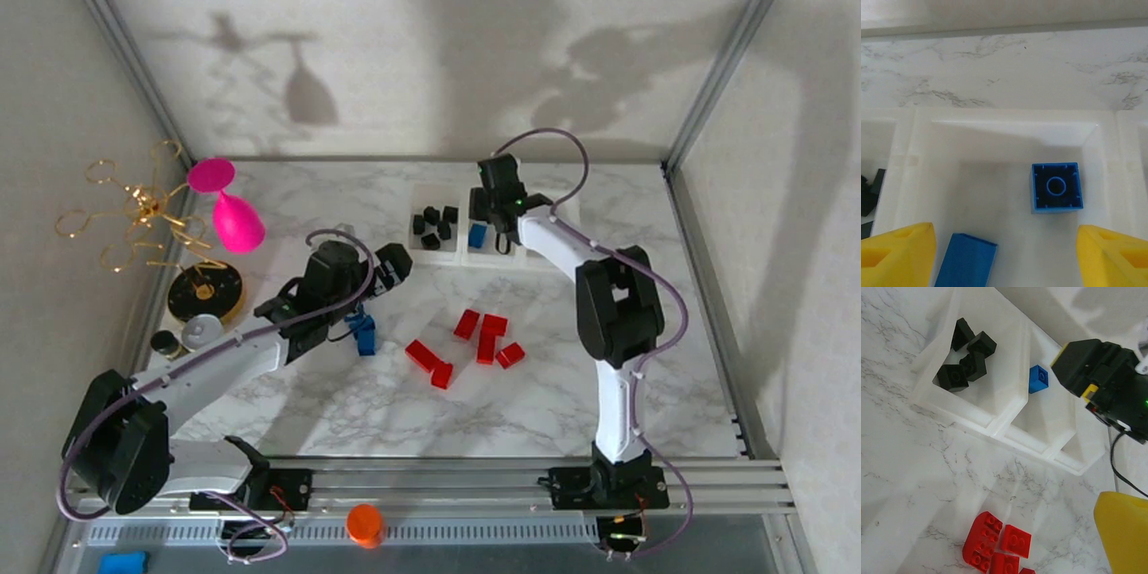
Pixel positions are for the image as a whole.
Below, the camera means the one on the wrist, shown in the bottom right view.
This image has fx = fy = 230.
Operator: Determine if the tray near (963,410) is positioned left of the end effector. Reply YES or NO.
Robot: YES
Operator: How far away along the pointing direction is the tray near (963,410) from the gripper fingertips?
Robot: 7.2 in
